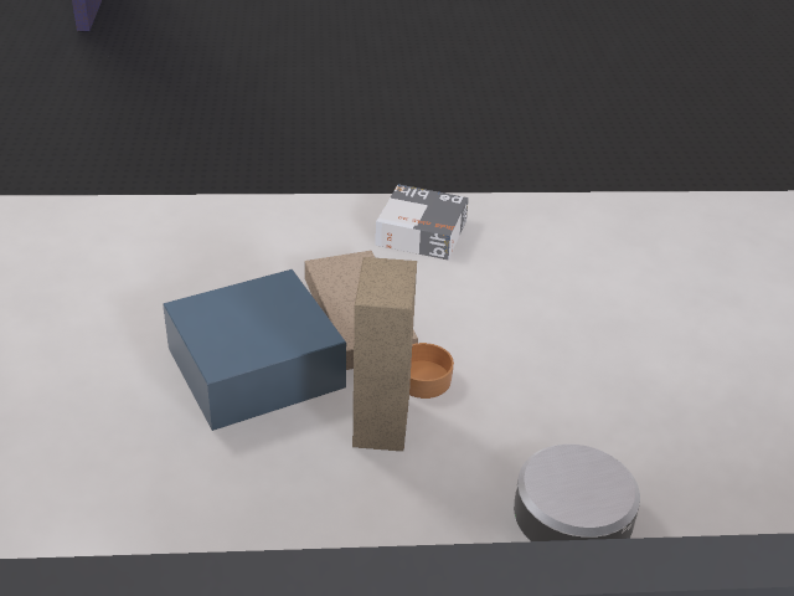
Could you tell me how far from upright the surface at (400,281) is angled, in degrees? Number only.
90

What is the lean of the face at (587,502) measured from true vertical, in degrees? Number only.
90

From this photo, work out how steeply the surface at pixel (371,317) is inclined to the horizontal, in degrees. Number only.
90

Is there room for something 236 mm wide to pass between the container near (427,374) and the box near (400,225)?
No.

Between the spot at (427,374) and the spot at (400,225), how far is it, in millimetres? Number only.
184

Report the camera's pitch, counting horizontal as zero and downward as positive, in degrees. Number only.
38

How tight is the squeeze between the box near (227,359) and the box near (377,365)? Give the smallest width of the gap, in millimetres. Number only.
15

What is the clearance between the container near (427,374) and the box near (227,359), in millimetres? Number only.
41

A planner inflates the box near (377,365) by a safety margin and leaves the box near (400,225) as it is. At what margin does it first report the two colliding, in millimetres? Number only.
199

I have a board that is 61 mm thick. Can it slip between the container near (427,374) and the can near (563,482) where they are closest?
Yes.

